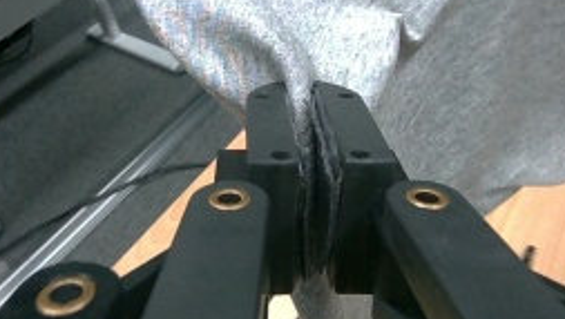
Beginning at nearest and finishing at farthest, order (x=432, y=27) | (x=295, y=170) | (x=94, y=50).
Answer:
(x=295, y=170) → (x=432, y=27) → (x=94, y=50)

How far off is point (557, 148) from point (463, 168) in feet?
0.194

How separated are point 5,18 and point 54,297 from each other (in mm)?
1732

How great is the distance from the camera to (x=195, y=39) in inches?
5.07

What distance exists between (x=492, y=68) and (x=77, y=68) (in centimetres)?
182.1

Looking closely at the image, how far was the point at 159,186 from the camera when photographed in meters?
1.365

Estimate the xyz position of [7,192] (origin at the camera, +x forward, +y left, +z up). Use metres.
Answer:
(1.403, 0.811, -0.098)

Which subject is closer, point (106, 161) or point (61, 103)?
point (106, 161)

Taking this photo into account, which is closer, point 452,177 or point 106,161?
point 452,177

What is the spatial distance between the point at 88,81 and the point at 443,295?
1822mm

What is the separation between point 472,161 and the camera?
19.7 cm

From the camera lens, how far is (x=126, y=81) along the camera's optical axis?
5.518 ft

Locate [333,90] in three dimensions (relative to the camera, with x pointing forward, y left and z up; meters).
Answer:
(0.118, -0.012, 0.017)

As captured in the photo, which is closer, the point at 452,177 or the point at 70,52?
the point at 452,177

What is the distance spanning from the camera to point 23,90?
1.720 metres

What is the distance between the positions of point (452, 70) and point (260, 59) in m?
0.088

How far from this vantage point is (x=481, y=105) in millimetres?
191

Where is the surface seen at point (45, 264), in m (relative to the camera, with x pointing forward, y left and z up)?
(1.236, 0.609, -0.269)

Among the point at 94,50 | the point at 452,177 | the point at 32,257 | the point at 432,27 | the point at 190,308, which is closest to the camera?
the point at 190,308

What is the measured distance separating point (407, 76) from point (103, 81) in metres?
1.689

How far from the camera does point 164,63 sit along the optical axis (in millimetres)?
1695

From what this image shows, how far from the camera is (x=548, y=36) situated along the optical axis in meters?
0.200

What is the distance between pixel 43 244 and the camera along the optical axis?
1276 mm
